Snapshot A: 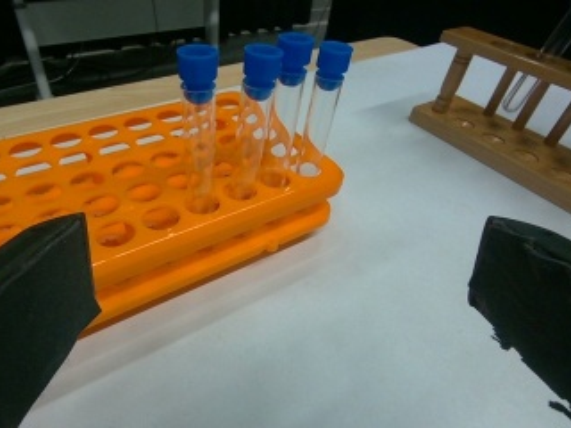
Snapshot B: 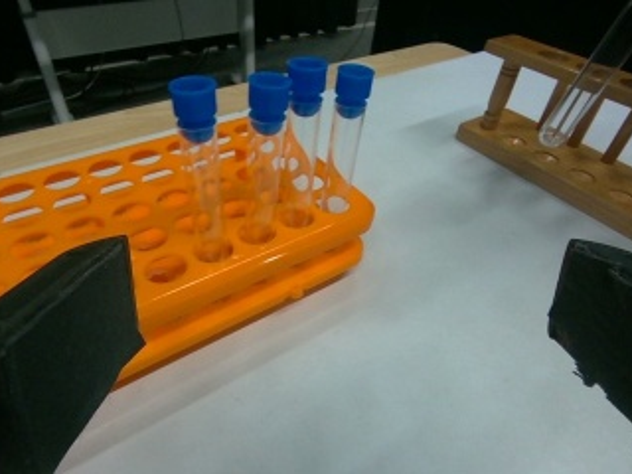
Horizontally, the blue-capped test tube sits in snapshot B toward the left.
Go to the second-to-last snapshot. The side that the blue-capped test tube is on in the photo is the left.
